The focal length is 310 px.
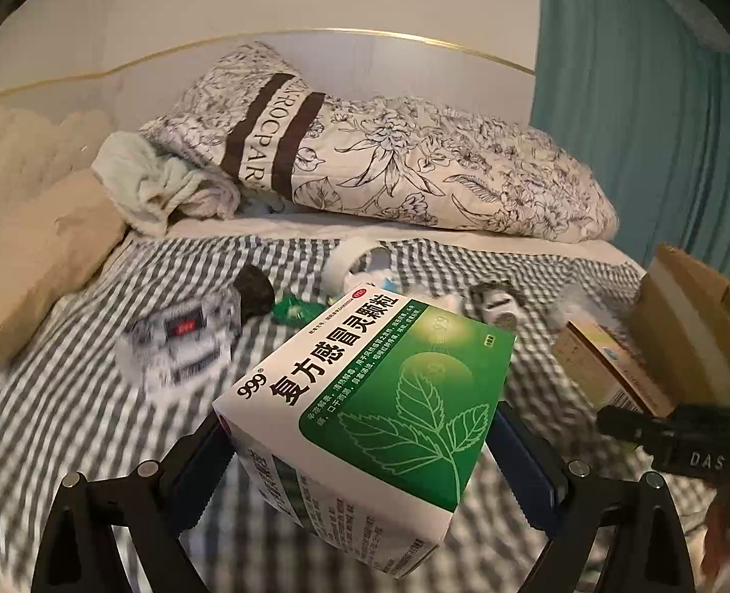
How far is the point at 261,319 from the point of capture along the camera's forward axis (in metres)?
0.317

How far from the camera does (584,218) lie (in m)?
0.634

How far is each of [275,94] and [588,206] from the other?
0.791m

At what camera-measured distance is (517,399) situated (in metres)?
0.248

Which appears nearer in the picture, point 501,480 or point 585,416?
point 501,480

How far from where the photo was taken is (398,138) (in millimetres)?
528

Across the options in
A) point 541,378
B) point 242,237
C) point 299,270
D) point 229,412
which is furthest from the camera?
point 242,237

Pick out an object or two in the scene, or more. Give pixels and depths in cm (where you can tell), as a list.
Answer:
- floral pillow (400, 158): 50.7 cm
- patterned packet (183, 335): 23.2 cm
- cardboard box (693, 320)

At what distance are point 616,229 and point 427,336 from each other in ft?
3.200

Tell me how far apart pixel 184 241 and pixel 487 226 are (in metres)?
0.555

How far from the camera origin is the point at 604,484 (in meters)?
0.052

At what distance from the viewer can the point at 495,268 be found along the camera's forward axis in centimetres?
48.3

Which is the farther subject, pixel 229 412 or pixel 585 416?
pixel 585 416

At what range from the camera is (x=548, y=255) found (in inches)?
20.55

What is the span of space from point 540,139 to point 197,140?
913mm

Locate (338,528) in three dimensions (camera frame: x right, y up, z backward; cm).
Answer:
(-0.9, -7.9, -8.5)

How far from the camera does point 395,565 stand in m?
0.082

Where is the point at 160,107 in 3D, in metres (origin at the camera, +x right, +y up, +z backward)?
(-0.915, 0.876, -0.990)
